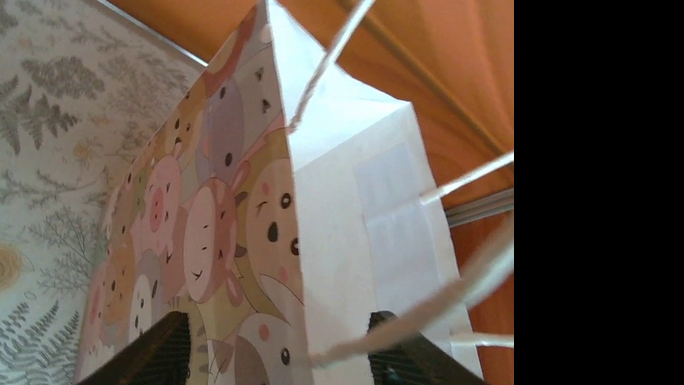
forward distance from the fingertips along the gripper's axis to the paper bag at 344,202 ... 13.3 cm.
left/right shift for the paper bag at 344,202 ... Right 4.3 cm.
